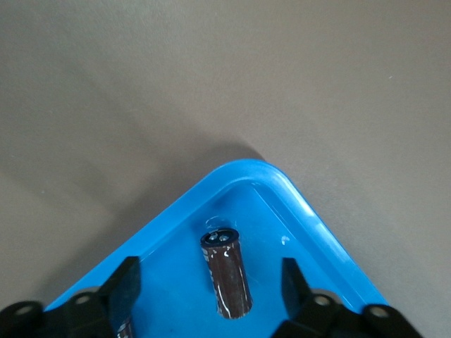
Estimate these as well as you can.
1. Please tell me how long the capacitor is.
A: 11 centimeters
B: 4 centimeters
C: 17 centimeters
D: 7 centimeters
D: 7 centimeters
2. Camera-to-capacitor range?
A: 52 centimeters
B: 85 centimeters
C: 32 centimeters
D: 19 centimeters
D: 19 centimeters
